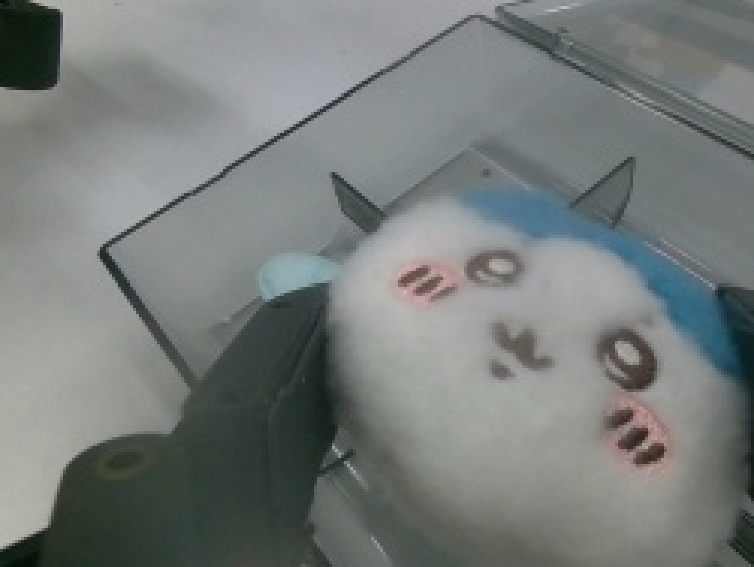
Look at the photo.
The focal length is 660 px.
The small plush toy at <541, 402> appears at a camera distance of 7.5 cm.
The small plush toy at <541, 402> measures 5.8 cm across.
